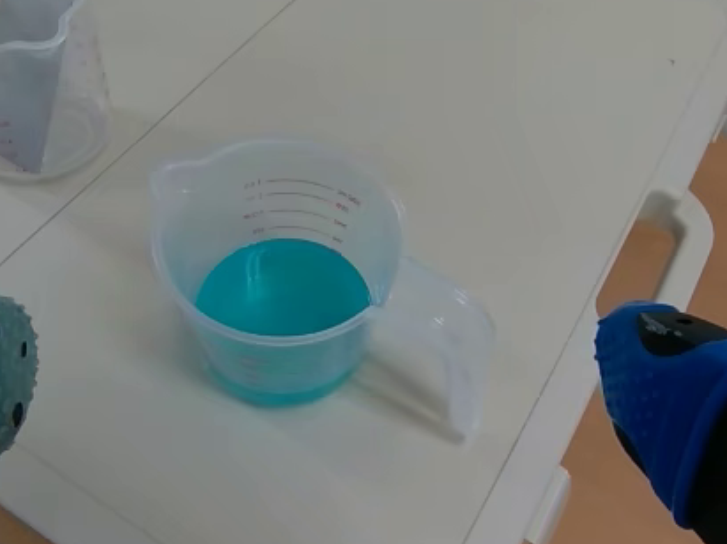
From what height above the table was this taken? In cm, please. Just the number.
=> 29.7
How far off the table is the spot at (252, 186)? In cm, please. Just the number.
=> 6.6
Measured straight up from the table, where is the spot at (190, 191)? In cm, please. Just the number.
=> 7.8
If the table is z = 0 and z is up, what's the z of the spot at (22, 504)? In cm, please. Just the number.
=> 0.0
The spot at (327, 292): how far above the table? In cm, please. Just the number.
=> 2.0
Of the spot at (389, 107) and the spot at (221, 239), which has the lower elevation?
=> spot at (389, 107)
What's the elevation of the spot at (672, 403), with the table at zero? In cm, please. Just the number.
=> 21.4
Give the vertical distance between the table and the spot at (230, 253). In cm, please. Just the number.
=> 3.0
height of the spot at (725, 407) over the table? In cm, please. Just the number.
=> 22.1
